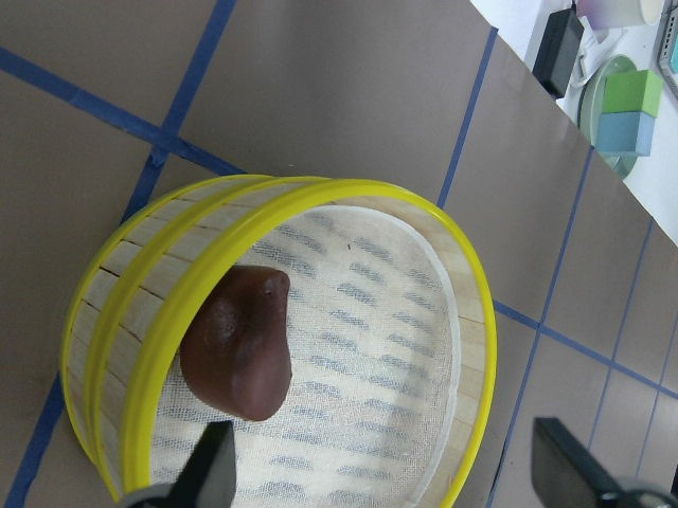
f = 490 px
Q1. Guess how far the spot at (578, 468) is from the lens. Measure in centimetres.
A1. About 11.7cm.

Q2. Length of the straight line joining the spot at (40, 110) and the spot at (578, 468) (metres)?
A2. About 0.276m.

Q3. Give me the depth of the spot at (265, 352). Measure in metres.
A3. About 0.200m.

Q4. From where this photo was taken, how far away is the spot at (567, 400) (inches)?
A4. About 25.7in.

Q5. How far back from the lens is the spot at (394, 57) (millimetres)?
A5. About 391mm.

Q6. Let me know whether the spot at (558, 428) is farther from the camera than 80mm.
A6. Yep.

